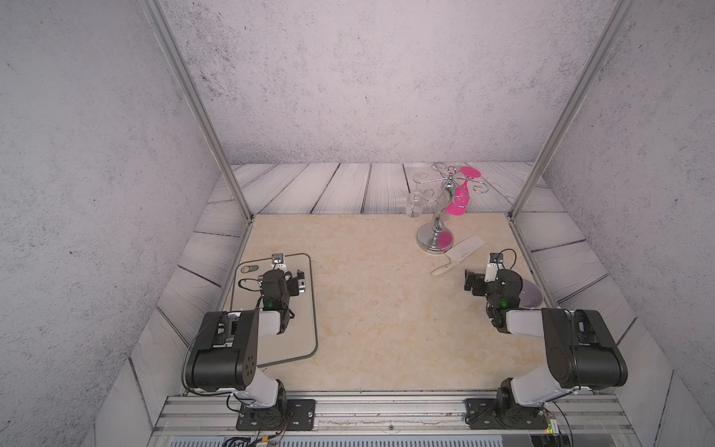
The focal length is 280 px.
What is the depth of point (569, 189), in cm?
93.9
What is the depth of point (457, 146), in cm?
102.8
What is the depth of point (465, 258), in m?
1.08
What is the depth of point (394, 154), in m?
1.05
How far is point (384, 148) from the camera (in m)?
1.03
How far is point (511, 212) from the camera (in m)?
1.25
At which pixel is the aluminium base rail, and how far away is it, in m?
(581, 413), 0.757 m
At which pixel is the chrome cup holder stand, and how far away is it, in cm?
(435, 238), 113.1 cm
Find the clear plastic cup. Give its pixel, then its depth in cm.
(414, 203), 108.7 cm
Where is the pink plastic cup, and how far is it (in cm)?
(462, 196), 102.6 cm
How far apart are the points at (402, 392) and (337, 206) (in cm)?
75.8
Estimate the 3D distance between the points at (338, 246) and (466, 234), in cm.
53.2
